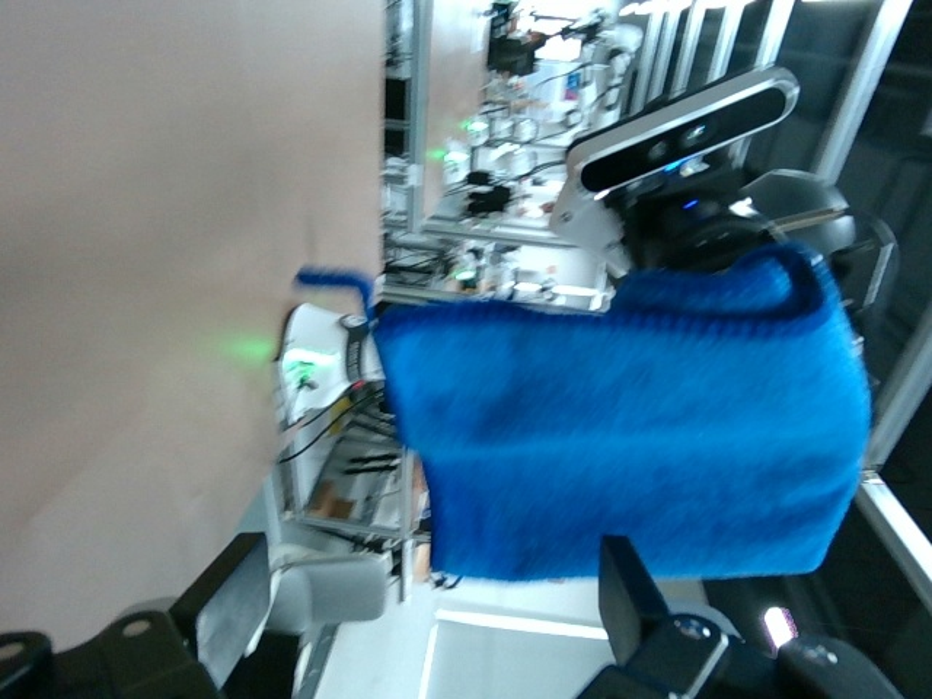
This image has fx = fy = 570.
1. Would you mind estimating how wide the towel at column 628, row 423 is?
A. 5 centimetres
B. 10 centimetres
B
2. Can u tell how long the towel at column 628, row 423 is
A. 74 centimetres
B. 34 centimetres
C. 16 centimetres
C
